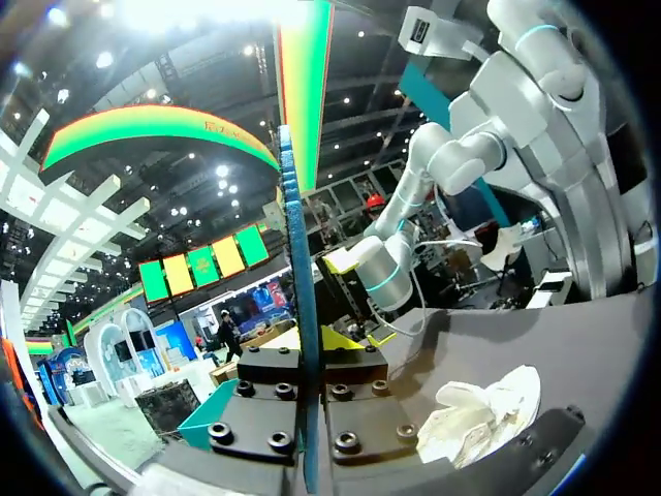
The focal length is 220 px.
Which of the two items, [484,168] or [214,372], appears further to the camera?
[214,372]

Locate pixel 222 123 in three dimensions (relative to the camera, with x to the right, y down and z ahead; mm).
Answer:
(-2191, -2694, 3837)

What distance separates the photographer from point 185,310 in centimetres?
573.4

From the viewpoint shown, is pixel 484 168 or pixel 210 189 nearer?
pixel 484 168

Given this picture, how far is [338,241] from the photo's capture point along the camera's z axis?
261.3 centimetres

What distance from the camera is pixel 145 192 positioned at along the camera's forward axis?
13.537ft

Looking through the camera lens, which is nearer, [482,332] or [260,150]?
[482,332]

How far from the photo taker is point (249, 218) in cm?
730.4

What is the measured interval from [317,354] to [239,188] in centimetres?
678.2

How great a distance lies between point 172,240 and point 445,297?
25.469 feet

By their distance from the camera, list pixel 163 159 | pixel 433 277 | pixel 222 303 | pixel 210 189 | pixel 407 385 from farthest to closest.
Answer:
pixel 222 303 > pixel 210 189 > pixel 163 159 > pixel 433 277 > pixel 407 385

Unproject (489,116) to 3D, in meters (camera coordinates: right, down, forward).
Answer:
(0.480, -0.380, 0.407)

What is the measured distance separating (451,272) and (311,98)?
12.772 ft

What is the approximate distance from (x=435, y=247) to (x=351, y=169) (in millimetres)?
4994

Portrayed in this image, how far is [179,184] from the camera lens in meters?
4.655

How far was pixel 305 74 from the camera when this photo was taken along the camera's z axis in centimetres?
294.8

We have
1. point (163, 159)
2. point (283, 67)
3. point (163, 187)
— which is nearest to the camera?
point (283, 67)

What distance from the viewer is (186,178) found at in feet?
15.233

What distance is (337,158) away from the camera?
6.456m

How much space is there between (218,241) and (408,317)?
714.0 centimetres

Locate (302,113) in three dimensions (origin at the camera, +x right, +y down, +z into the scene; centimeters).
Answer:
(-43.3, -273.8, 385.0)

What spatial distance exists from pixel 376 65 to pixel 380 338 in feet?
18.557

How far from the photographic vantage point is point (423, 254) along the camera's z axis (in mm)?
2578
